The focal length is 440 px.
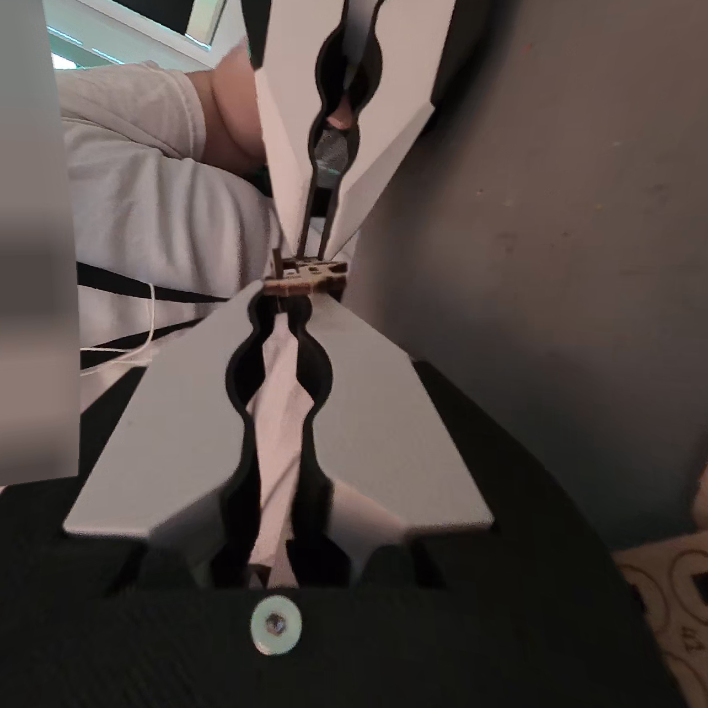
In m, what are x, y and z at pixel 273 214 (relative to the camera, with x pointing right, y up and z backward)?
(-0.072, 0.122, -0.368)

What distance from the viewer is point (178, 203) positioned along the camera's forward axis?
1.028 feet

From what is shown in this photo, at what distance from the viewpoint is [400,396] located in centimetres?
9.0

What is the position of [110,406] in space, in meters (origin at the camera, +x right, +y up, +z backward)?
(-0.047, -0.010, -0.080)

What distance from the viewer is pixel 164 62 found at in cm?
334.8

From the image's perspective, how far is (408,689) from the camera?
5.0 centimetres

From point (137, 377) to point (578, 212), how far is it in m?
0.117

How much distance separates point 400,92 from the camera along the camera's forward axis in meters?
0.146

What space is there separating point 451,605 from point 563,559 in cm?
2.0

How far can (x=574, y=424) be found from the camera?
11.2 centimetres

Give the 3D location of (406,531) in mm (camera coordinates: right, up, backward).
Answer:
(7, -25, -68)

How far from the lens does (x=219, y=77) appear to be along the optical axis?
1.207 feet

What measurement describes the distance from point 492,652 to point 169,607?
3.6cm

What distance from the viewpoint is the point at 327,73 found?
16.1 centimetres

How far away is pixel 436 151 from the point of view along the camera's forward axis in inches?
7.36

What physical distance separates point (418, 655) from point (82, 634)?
37 mm

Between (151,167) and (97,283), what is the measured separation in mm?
104

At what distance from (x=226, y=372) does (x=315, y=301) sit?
0.035 meters
